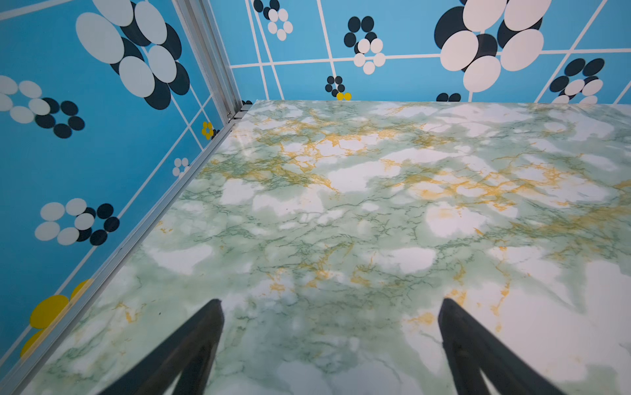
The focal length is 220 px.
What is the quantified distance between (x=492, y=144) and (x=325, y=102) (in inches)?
10.64

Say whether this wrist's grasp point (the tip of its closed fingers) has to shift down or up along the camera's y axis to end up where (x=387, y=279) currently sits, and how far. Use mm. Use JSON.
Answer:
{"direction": "down", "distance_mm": 25}

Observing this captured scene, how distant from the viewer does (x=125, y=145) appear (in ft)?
0.91

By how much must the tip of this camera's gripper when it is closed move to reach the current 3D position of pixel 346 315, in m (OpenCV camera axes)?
(0.016, 0.045, 0.078)

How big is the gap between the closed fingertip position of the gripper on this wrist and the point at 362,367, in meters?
0.09

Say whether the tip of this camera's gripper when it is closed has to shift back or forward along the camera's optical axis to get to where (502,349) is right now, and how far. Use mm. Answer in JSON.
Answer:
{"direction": "back", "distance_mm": 28}

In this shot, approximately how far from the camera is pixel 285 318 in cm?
17.5

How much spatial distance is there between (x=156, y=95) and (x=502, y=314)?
456 mm

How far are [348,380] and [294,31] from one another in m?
0.43

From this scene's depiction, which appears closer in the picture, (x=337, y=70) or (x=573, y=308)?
(x=573, y=308)

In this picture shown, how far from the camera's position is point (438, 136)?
32.1 cm

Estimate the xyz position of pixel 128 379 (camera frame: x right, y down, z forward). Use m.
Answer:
(-0.051, 0.047, 0.057)

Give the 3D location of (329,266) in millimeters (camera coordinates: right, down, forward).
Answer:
(3, 69, 201)

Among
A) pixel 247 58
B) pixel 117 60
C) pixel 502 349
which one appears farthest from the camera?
pixel 247 58

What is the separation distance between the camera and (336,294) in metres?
0.18

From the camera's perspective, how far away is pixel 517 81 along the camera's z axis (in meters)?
0.37

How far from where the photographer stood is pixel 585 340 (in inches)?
5.99

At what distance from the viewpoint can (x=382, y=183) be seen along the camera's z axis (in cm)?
26.6

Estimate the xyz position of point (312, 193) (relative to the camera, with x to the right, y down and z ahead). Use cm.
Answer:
(-1.6, 0.9, 26.3)

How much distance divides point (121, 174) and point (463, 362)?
1.220ft

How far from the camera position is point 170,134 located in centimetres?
34.2

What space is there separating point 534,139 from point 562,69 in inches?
6.09

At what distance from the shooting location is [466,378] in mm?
79

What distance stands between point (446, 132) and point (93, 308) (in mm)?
436

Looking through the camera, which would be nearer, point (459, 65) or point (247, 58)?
point (459, 65)

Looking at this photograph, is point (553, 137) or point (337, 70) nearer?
point (553, 137)

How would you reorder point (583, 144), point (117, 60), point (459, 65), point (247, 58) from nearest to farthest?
point (117, 60), point (583, 144), point (459, 65), point (247, 58)
